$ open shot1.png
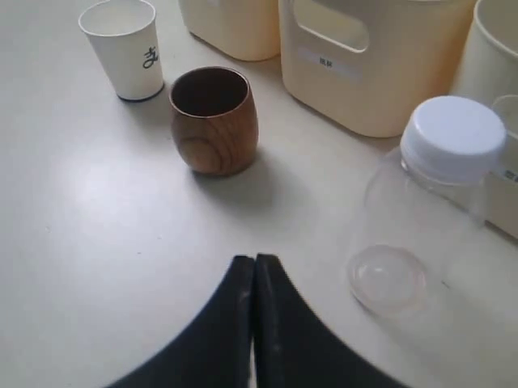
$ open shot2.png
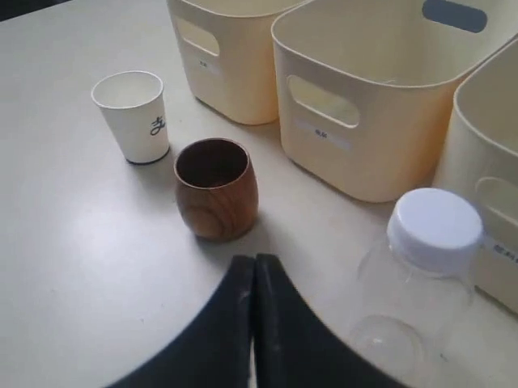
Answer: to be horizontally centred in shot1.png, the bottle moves left.
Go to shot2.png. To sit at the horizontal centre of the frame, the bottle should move left.
